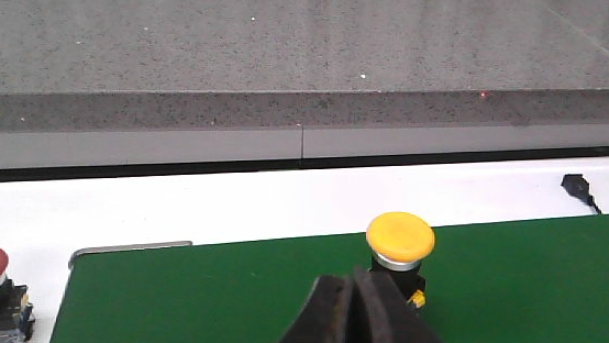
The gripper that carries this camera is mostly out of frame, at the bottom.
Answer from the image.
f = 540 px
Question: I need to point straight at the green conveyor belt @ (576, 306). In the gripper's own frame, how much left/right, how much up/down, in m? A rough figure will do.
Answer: Move 0.16 metres to the right and 0.13 metres down.

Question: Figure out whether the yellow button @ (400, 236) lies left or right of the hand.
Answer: That's right.

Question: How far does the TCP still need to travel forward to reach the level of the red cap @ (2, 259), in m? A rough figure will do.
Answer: 0.22 metres forward.

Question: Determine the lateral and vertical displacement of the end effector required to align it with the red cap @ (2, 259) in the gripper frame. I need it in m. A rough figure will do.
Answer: To line the gripper up with the red cap @ (2, 259) in its own frame, it should move 0.22 metres to the left and 0.10 metres down.

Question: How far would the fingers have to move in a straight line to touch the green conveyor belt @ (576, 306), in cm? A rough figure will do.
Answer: That's about 30 centimetres.

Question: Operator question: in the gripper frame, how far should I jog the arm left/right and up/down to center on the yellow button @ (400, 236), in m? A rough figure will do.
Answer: The sideways and vertical offset from the gripper's axis to the yellow button @ (400, 236) is 0.03 metres to the right and 0.06 metres down.

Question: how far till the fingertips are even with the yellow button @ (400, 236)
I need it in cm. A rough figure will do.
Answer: The yellow button @ (400, 236): 19 centimetres.

